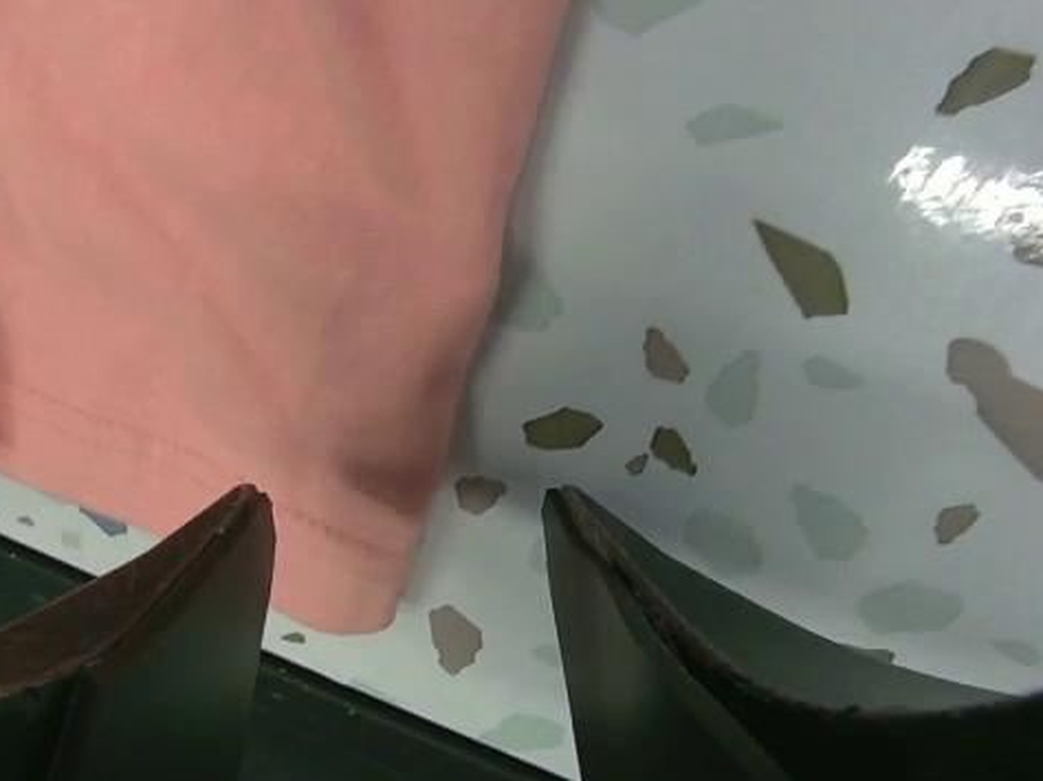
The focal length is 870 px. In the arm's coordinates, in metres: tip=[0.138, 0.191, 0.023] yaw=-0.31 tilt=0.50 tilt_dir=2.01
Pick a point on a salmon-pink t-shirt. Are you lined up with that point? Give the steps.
Salmon-pink t-shirt: at (104, 166)
Where the gripper would land: (424, 472)
Gap right in the image ~ -0.063 m
Gap up in the image ~ 0.049 m
Image right, in the arm's axes = (cos(yaw), sin(yaw)) = (cos(-0.31), sin(-0.31)) = (0.952, -0.305)
Image up, in the arm's axes = (-sin(yaw), cos(yaw)) = (0.305, 0.952)
Move = gap right * image right + gap up * image up = -0.063 * (0.952, -0.305) + 0.049 * (0.305, 0.952) = (-0.045, 0.066) m
Target = tip + move = (0.138, 0.191) + (-0.045, 0.066) = (0.093, 0.257) m
Distance to move = sqrt((-0.045)**2 + 0.066**2) = 0.080 m
Lined up (within 0.02 m)? 0.080 >= 0.02, so no
